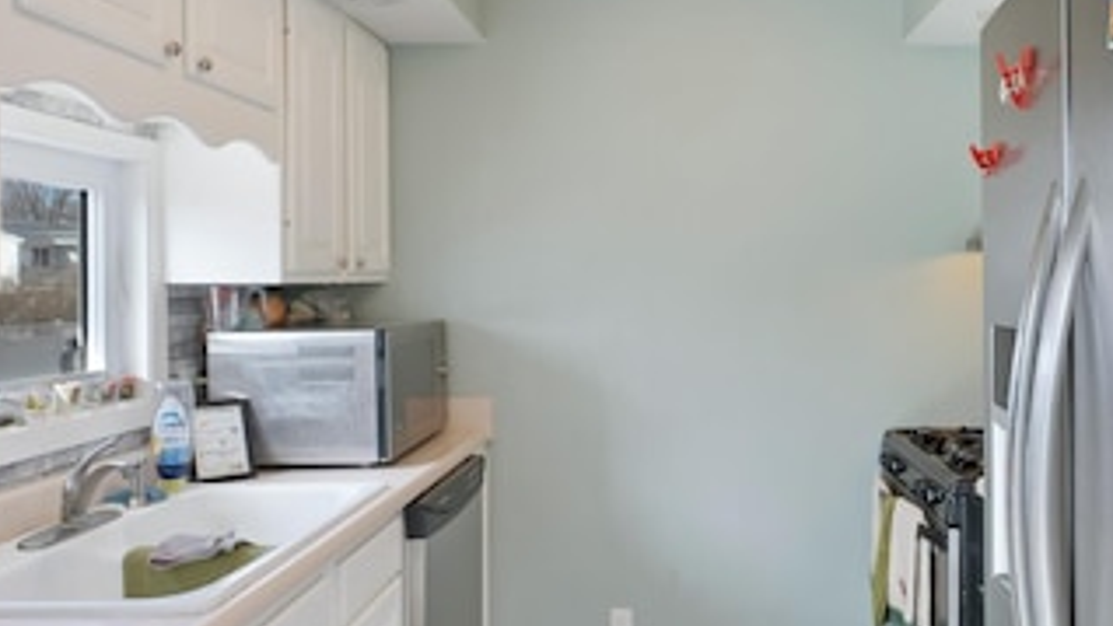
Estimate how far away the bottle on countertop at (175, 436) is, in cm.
224.6
